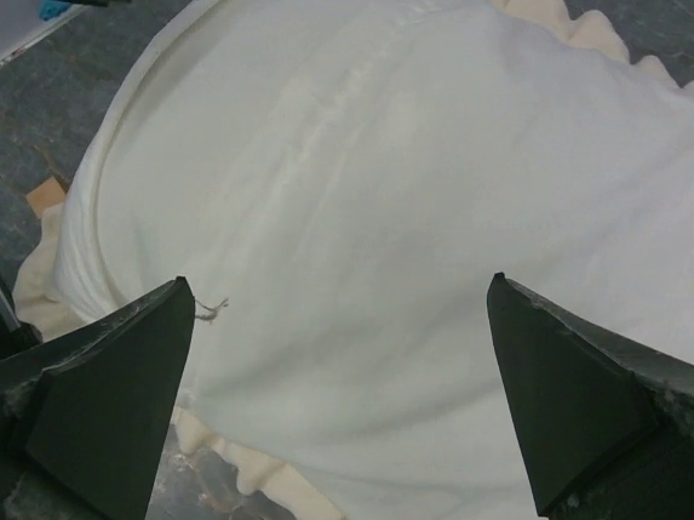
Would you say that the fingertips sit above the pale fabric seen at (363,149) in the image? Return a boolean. False
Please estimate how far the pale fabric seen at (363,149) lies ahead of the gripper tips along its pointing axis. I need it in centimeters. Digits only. 8.5
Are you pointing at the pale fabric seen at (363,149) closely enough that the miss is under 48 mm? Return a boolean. True
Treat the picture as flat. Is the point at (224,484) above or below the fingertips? Below
